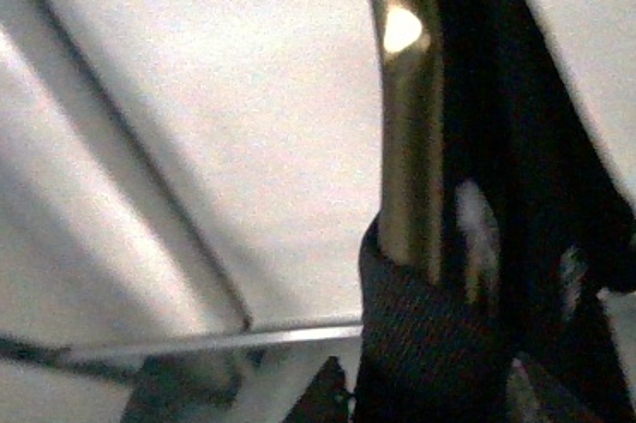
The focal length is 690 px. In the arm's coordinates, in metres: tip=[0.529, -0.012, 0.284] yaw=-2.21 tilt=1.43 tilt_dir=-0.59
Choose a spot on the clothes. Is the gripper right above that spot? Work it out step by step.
Clothes: at (422, 348)
Spot straight below the gripper: (409, 371)
Offset right in the picture ≈ 0.004 m
Offset up in the picture ≈ -0.005 m, ignoring height (the point only appears above the landing spot because of the viewpoint)
Picture right, in the arm's axes = (cos(yaw), sin(yaw)) = (cos(-2.21), sin(-2.21)) = (-0.597, -0.803)
Picture up, in the arm's axes = (-sin(yaw), cos(yaw)) = (0.803, -0.597)
Move = offset right · picture right + offset up · picture up = 0.004 · (-0.597, -0.803) + (-0.005) · (0.803, -0.597) = (-0.006, 0.000) m
New position = tip + move = (0.529, -0.012) + (-0.006, 0.000) = (0.523, -0.012) m
Distance to move = √((-0.006)² + 0.000²) = 0.006 m
Lined up (within 0.02 m)? 0.006 < 0.02, so yes
